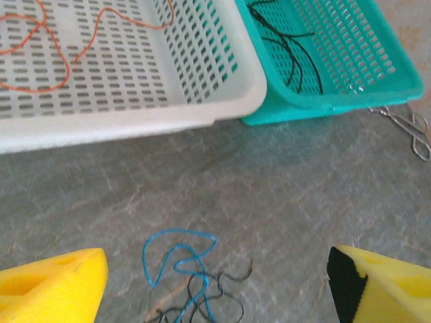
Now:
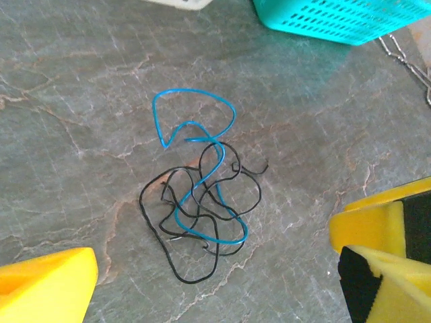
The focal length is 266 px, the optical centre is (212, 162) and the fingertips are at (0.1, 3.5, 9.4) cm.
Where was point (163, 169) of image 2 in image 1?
[157, 297]
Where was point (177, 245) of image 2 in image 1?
out of view
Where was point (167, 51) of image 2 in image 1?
[155, 177]
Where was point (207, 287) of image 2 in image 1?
out of view
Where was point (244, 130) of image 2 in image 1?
[228, 237]
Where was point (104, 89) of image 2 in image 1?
[102, 232]
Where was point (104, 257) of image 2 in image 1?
out of view
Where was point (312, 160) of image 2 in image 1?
[296, 250]
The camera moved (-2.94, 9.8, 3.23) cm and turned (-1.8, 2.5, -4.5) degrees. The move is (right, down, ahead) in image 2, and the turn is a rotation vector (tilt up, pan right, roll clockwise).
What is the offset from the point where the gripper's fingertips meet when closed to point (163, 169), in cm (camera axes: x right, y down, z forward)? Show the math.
Match in image 1: (157, 297)
Lens distortion: small
Without the rotation = (157, 297) rotated by (1.8, -2.5, 4.5) degrees = (136, 283)
Disparity in y = 283 - 169 = 114 px
Pixels from centre = 283 - 162 = 121 px
Depth = (focal length × move down - pixels from centre × move ahead) / disparity = (266 × 9.8 - 121 × 3.23) / 114 = (2606.8 - 390.83) / 114 = 2215.97 / 114 = 19.4 cm
Right of the camera = (x - centre x) × depth / focal length = (163 - 212) × 19.4 / 266 = -3.6 cm
Down from the camera = (y - centre y) × depth / focal length = (169 - 162) × 19.4 / 266 = 0.5 cm
Offset = (right, down, depth) - fingertips = (-3.6, 0.5, 19.4) - (0.1, 3.5, 9.4) = (-3.7, -3.0, 10.0) cm
Between the fingers? no
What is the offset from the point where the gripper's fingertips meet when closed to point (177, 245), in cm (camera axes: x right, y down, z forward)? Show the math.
Match in image 1: out of view, so can't triangulate
Depth by eye ≈ 18.0 cm
Right of the camera = (x - centre x) × depth / focal length = (177 - 212) × 18.0 / 266 = -2.4 cm
Down from the camera = (y - centre y) × depth / focal length = (245 - 162) × 18.0 / 266 = 5.6 cm
Offset = (right, down, depth) - fingertips = (-2.4, 5.6, 18.0) - (0.1, 3.5, 9.4) = (-2.5, 2.1, 8.6) cm
Between the fingers? no
